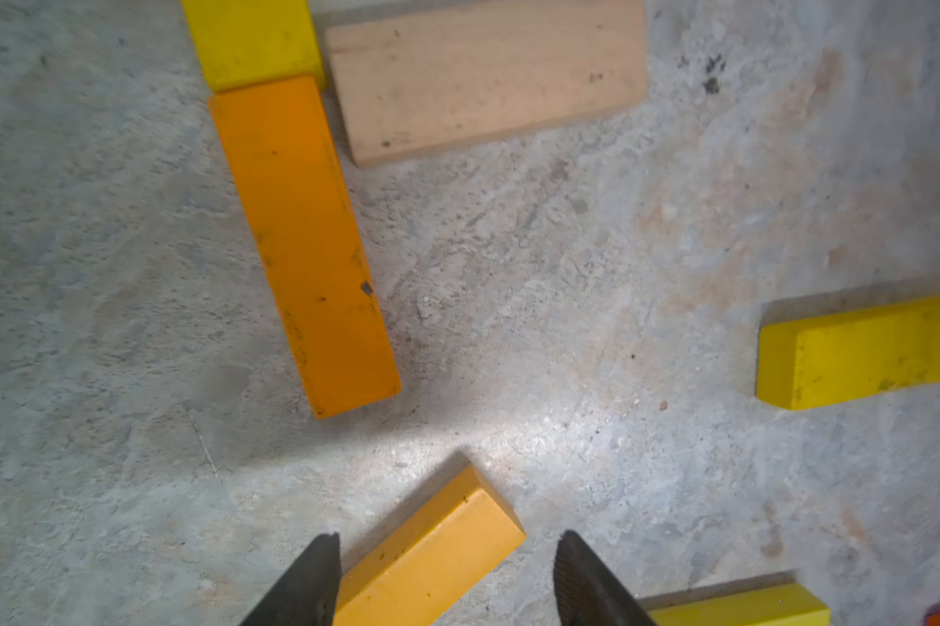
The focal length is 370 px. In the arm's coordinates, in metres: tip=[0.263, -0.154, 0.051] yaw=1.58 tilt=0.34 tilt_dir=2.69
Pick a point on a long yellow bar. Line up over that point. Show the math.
Long yellow bar: pixel (450, 544)
Where the gripper would land: (430, 462)
Gap right in the picture: about 0.005 m
Gap up in the picture: about -0.021 m
Picture right, in the arm's axes = (cos(yaw), sin(yaw)) = (cos(1.58), sin(1.58)) = (-0.009, 1.000)
Picture up, in the arm's axes = (-sin(yaw), cos(yaw)) = (-1.000, -0.009)
Move = gap right * picture right + gap up * picture up = 0.005 * (-0.009, 1.000) + (-0.021) * (-1.000, -0.009) = (0.021, 0.005) m
Goal = tip + move = (0.263, -0.154) + (0.021, 0.005) = (0.284, -0.149) m
Length of the move = sqrt(0.021^2 + 0.005^2) = 0.022 m
Lined up before moving (within 0.02 m)? 0.022 >= 0.02, so no
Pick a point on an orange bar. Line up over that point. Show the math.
Orange bar: pixel (270, 118)
Where the gripper would land: (430, 462)
Gap right in the picture: about -0.043 m
Gap up in the picture: about 0.102 m
Picture right, in the arm's axes = (cos(yaw), sin(yaw)) = (cos(1.58), sin(1.58)) = (-0.009, 1.000)
Picture up, in the arm's axes = (-sin(yaw), cos(yaw)) = (-1.000, -0.009)
Move = gap right * picture right + gap up * picture up = -0.043 * (-0.009, 1.000) + 0.102 * (-1.000, -0.009) = (-0.102, -0.044) m
Goal = tip + move = (0.263, -0.154) + (-0.102, -0.044) = (0.161, -0.198) m
Length of the move = sqrt((-0.102)^2 + (-0.044)^2) = 0.111 m
Lined up before moving (within 0.02 m)? 0.111 >= 0.02, so no
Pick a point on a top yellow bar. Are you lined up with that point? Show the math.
Top yellow bar: pixel (252, 27)
Where the gripper would land: (430, 462)
Gap right in the picture: about -0.045 m
Gap up in the picture: about 0.121 m
Picture right, in the arm's axes = (cos(yaw), sin(yaw)) = (cos(1.58), sin(1.58)) = (-0.009, 1.000)
Picture up, in the arm's axes = (-sin(yaw), cos(yaw)) = (-1.000, -0.009)
Move = gap right * picture right + gap up * picture up = -0.045 * (-0.009, 1.000) + 0.121 * (-1.000, -0.009) = (-0.121, -0.046) m
Goal = tip + move = (0.263, -0.154) + (-0.121, -0.046) = (0.142, -0.200) m
Length of the move = sqrt((-0.121)^2 + (-0.046)^2) = 0.129 m
Lined up (within 0.02 m)? 0.129 >= 0.02, so no
